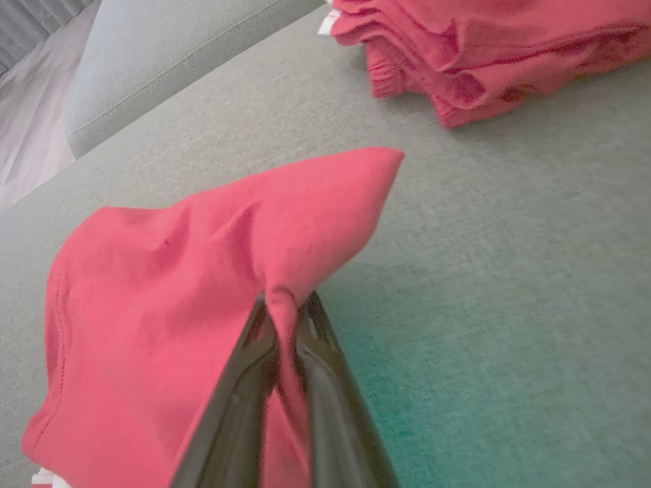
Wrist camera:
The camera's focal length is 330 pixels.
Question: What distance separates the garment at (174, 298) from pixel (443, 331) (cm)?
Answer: Around 11.4 centimeters

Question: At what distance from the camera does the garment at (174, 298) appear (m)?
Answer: Around 0.121 meters

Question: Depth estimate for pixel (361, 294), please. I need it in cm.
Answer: Around 16.6 centimeters

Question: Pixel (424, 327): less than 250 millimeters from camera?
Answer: Yes

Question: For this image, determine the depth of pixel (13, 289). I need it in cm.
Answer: Around 25.8 centimeters

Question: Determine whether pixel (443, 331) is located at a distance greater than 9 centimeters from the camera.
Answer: Yes

